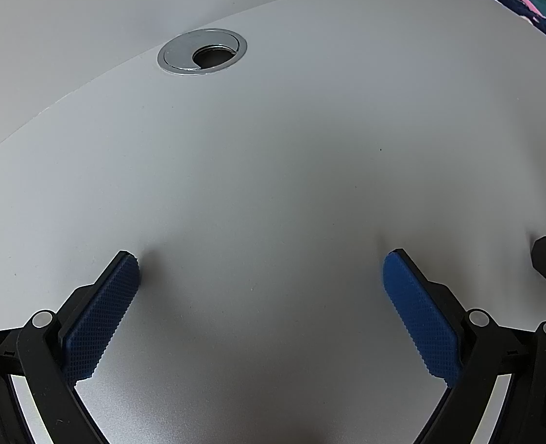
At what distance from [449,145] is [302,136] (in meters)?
0.089

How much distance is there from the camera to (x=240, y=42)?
0.617ft

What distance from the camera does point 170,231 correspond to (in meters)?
0.123

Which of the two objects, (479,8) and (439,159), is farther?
(479,8)

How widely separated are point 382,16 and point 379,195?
212 mm

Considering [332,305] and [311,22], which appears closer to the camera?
[332,305]

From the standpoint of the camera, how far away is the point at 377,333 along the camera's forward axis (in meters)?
0.107

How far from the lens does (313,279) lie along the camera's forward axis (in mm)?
117

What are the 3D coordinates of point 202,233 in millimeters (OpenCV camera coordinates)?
(-29, 5, 124)

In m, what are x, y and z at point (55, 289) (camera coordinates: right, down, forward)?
(-0.096, 0.034, 0.107)

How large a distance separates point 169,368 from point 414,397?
0.307ft

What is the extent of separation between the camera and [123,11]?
0.148m

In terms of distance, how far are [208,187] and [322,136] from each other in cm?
6.4

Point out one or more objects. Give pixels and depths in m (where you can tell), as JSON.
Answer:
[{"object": "round metal cable grommet", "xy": [201, 52]}, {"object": "white desk", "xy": [309, 170], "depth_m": 0.139}]

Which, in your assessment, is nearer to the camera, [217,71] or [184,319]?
[184,319]

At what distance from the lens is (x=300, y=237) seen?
0.124m

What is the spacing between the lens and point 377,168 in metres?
0.141

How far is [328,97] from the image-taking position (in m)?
0.164
